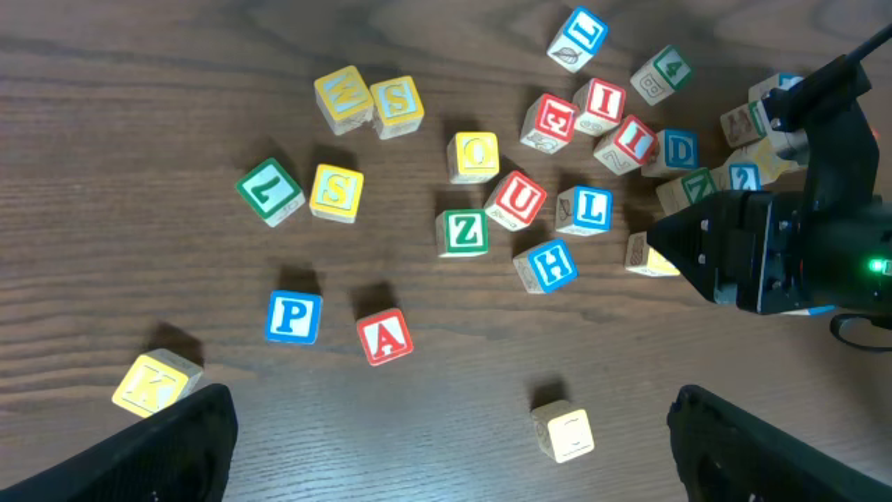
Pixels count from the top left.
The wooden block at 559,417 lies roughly 24.4 centimetres from the fingertips.
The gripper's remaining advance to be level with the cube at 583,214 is 23.8 centimetres.
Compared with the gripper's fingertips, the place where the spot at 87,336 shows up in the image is higher.
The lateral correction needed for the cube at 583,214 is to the right.
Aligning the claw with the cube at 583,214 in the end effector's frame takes 9.7 centimetres right and 4.8 centimetres down.
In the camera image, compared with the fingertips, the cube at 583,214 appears higher.
